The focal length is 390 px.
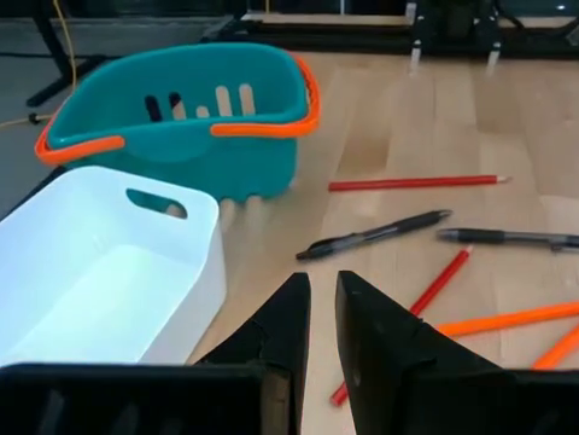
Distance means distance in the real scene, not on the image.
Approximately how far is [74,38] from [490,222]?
12.117ft

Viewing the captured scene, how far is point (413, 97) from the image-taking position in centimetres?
50.3

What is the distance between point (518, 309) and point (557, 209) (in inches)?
4.90

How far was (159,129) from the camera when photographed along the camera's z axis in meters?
0.289

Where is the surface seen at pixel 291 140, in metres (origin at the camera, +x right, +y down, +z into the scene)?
(0.001, -0.064, 0.330)

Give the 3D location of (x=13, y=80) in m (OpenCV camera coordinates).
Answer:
(-1.931, -0.959, 2.708)

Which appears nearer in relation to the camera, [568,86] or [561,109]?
[561,109]

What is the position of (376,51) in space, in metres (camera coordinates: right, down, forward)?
(0.135, -0.257, 0.606)

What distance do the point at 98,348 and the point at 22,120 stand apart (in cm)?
255.5

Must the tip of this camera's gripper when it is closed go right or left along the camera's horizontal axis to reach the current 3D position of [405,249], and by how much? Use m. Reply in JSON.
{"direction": "right", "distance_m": 0.086}

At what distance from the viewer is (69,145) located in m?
0.296

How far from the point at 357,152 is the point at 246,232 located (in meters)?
0.158

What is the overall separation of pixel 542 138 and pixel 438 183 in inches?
5.81

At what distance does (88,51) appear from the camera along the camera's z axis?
2930mm

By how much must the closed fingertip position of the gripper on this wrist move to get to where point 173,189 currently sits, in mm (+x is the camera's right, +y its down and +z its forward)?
(-92, -40, 165)

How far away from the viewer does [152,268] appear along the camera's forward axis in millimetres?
321

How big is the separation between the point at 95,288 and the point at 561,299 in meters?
0.353

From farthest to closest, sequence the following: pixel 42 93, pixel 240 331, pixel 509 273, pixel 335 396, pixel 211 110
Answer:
pixel 42 93 > pixel 211 110 > pixel 509 273 > pixel 335 396 > pixel 240 331

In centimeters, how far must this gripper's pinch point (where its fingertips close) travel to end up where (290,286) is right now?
2.0

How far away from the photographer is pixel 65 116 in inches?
13.49

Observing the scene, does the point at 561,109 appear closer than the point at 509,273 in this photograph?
No

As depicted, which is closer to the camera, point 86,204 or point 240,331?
point 240,331

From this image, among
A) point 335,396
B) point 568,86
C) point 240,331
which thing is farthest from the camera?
point 568,86

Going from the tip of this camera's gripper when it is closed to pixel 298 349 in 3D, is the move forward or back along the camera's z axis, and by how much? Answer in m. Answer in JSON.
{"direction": "back", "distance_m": 0.045}

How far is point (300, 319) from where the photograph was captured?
2.97 inches

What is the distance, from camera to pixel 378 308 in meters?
0.080

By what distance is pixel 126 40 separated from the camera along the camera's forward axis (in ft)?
9.934
